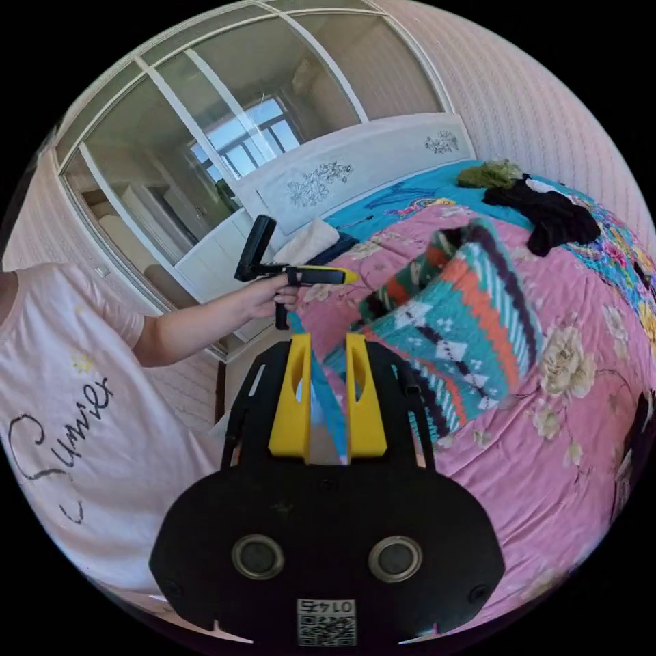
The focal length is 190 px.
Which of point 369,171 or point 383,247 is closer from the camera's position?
point 383,247

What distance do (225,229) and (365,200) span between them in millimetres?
852

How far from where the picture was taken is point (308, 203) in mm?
911

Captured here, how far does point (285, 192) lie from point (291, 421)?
113.4 cm

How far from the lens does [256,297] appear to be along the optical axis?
32.3 centimetres

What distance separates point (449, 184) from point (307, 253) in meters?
0.895

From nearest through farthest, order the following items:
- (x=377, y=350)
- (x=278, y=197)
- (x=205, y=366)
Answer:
(x=377, y=350) < (x=278, y=197) < (x=205, y=366)

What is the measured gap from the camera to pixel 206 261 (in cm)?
104.1

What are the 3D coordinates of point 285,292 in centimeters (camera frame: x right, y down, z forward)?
(-7.7, -7.4, 32.6)

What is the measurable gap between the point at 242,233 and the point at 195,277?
0.433 m

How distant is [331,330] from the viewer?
1.575ft

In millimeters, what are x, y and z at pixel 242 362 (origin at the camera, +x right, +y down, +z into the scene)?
(-721, 224, 1489)

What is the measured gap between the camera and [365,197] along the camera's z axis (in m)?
0.954

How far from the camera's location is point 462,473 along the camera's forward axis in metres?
0.198

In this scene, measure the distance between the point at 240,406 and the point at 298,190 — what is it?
113.4 centimetres

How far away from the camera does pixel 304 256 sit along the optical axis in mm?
667

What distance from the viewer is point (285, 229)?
3.151ft

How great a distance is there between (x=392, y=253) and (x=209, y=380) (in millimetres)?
1480

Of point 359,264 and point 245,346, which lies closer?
point 359,264

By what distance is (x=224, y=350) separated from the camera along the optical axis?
160.6 cm

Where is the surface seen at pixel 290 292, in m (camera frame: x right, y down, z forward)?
(-0.069, -0.076, 0.327)

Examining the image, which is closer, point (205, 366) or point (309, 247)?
point (309, 247)

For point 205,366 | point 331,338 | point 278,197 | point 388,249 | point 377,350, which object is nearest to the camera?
point 377,350
